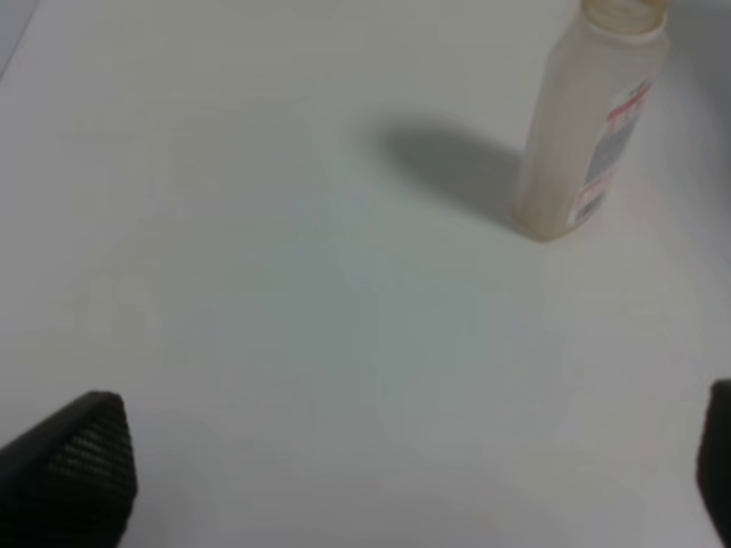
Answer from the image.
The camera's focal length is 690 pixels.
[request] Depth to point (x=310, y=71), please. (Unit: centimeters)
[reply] The camera is 51.9 cm from point (x=310, y=71).
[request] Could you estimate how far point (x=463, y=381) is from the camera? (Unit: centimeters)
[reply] I'd say 35.2 cm.
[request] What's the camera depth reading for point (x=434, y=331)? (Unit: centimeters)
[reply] 37.2 cm, roughly.
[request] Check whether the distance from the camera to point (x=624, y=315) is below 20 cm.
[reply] no
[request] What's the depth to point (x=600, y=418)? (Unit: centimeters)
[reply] Estimated at 34.0 cm.
